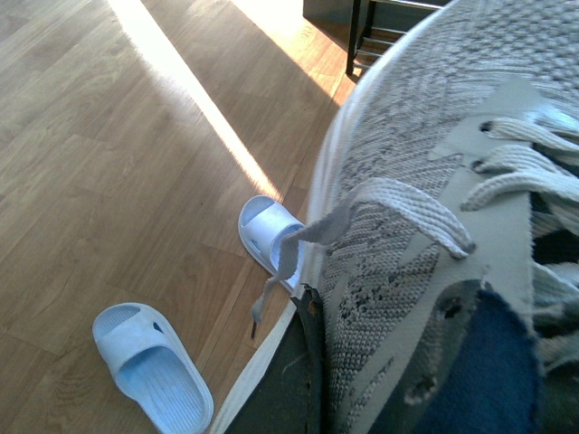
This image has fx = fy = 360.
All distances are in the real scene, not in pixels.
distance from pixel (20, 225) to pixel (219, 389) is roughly 19.2 inches
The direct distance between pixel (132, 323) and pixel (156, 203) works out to 9.1 inches.
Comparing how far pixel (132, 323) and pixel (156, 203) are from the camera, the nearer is pixel (132, 323).
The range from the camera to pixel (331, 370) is 3.2 inches.
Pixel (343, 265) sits 3.7 inches from the camera.
